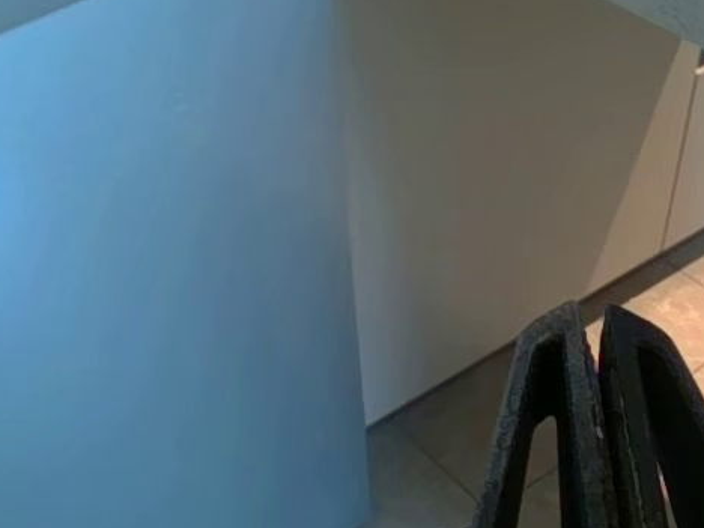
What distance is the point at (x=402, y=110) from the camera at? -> Roughly 105.0 centimetres.
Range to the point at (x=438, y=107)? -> Around 108.1 centimetres.
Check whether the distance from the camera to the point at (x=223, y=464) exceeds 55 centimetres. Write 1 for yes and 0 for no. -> 1
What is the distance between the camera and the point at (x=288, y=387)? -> The depth is 103.3 centimetres.
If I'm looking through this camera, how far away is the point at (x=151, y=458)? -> Roughly 96.6 centimetres from the viewpoint.
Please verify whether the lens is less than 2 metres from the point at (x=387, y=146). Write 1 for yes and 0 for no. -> 1
